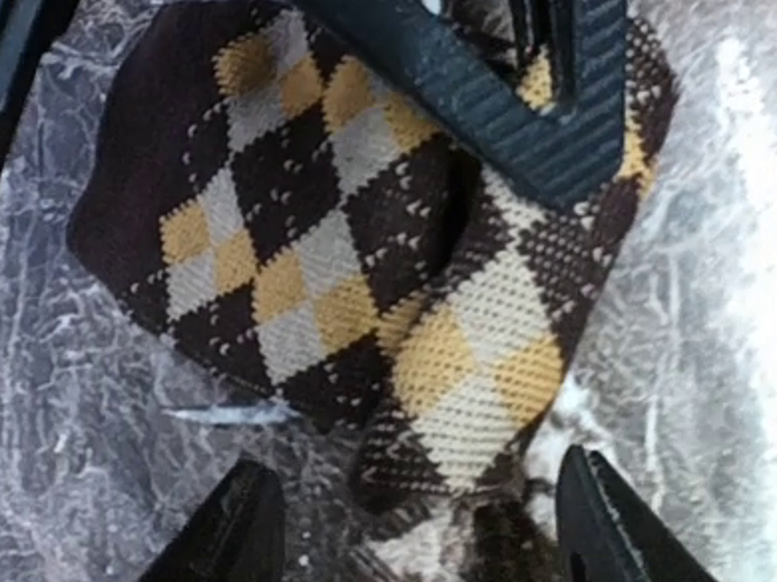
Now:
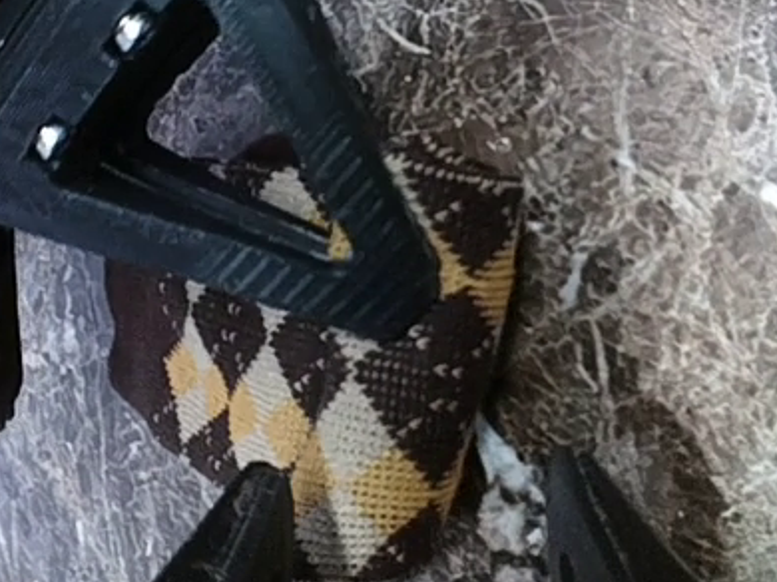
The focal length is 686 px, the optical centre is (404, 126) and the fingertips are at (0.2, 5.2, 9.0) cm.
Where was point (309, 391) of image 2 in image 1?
[383, 267]
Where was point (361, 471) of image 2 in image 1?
[509, 353]
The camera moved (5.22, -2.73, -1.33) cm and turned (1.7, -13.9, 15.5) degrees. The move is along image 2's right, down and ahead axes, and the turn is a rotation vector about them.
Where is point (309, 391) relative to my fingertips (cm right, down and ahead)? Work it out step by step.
Same point in image 1: (383, 267)
Lens distortion: significant, but it mostly cancels in the depth
Without the rotation = (383, 267) rotated by (-1.7, 13.9, -15.5) degrees = (593, 270)
Parallax in x = 593 − 309 = 284 px
Pixels from centre = 593 − 404 = 189 px
Depth = (focal length × move right − pixels from centre × move ahead) / parallax = (686 × 5.22 − 189 × (-1.33)) / 284 = (3580.92 − (-251.37)) / 284 = 3832.29 / 284 = 13.5 cm
Right of the camera ≈ -2.0 cm
Down from the camera ≈ 5.5 cm
From the fingertips = (right, down, depth) − fingertips = (-2.0, 5.5, 13.5) − (0.2, 5.2, 9.0) = (-2.2, 0.3, 4.5) cm
Between the fingers? no
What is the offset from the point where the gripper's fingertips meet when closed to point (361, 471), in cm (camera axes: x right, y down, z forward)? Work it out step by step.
Same point in image 1: (509, 353)
Lens distortion: significant, but it mostly cancels in the depth
Without the rotation = (509, 353) rotated by (-1.7, 13.9, -15.5) degrees = (757, 332)
Parallax in x = 757 − 361 = 396 px
Pixels from centre = 757 − 404 = 353 px
Depth = (focal length × move right − pixels from centre × move ahead) / parallax = (686 × 5.22 − 353 × (-1.33)) / 396 = (3580.92 − (-469.49)) / 396 = 4050.41 / 396 = 10.2 cm
Right of the camera ≈ -0.7 cm
Down from the camera ≈ 5.6 cm
From the fingertips = (right, down, depth) − fingertips = (-0.7, 5.6, 10.2) − (0.2, 5.2, 9.0) = (-0.9, 0.4, 1.2) cm
Between the fingers? maybe
